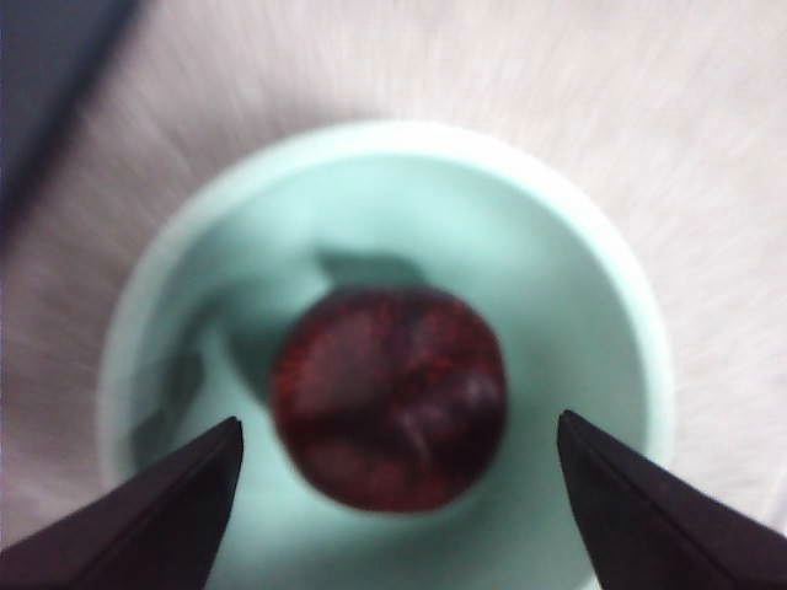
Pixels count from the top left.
Would the bowl at (x=616, y=307) mostly fit inside a crop of the image's left half? Format: JSON
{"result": "no"}

Which way should the camera pan to push the bowl at (x=616, y=307) out of the frame as quickly as possible: right or left? Format: JSON
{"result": "left"}

